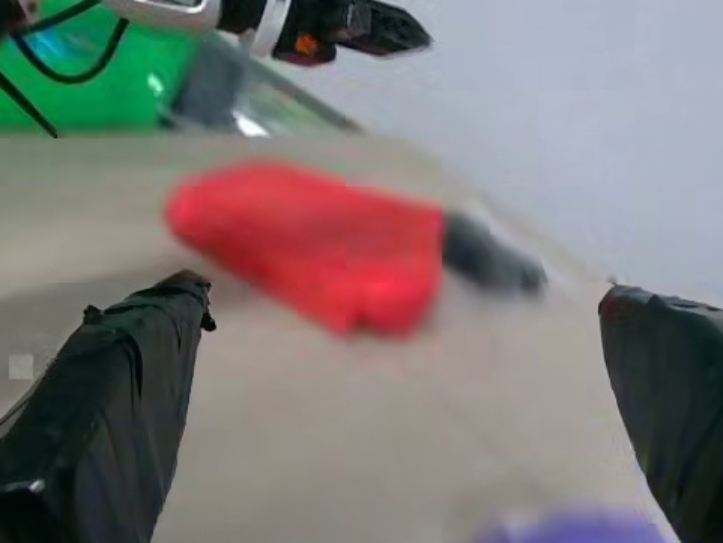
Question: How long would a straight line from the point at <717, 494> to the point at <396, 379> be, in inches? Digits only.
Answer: 13

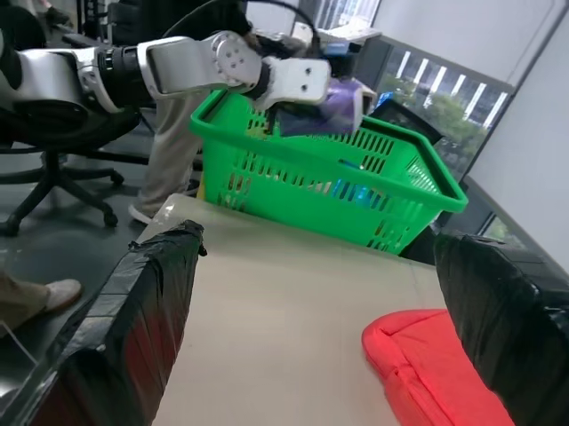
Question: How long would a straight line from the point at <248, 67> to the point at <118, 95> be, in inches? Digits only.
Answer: 5

